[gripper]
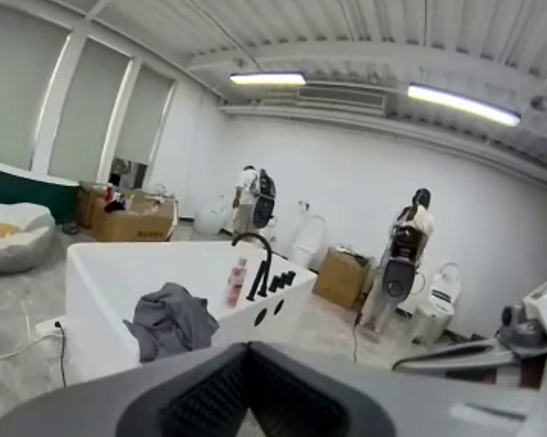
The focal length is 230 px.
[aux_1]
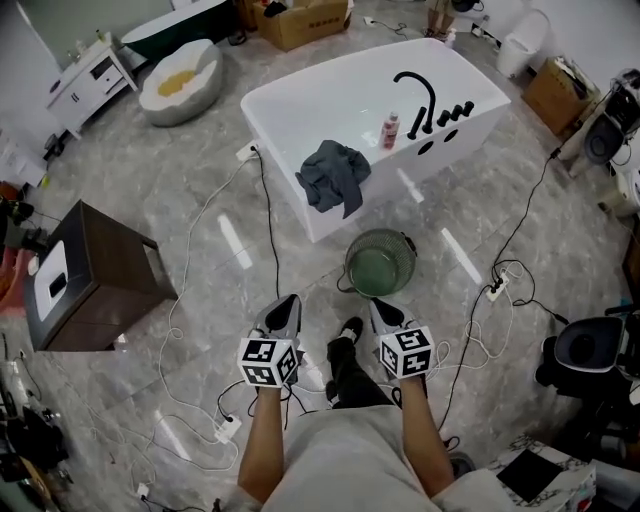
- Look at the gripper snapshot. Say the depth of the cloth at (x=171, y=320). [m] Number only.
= 0.54
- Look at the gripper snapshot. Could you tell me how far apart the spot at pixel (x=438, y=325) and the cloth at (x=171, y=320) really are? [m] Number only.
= 2.86
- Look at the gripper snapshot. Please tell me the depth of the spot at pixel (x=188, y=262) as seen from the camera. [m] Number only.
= 1.15
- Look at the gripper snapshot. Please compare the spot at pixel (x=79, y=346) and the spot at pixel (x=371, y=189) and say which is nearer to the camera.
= spot at pixel (x=79, y=346)
